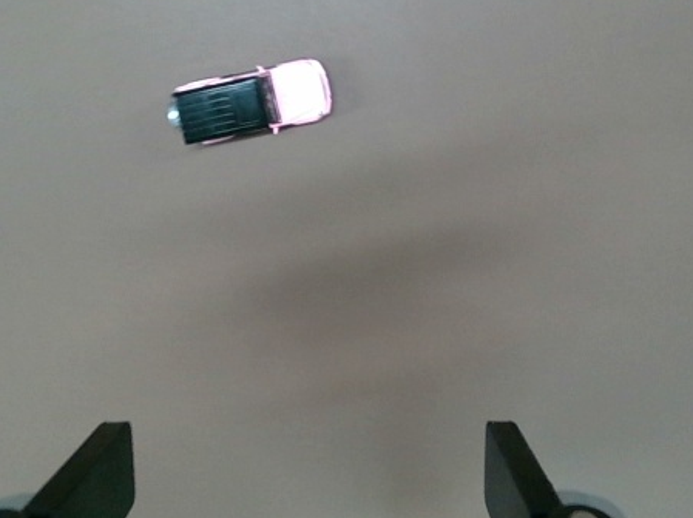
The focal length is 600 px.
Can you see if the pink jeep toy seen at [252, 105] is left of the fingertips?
yes
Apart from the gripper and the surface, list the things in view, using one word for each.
Car
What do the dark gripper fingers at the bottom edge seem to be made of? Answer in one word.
Plastic
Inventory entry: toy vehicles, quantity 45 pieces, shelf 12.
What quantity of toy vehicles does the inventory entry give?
45 pieces
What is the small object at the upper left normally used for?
It is a toy normally used for children's play.
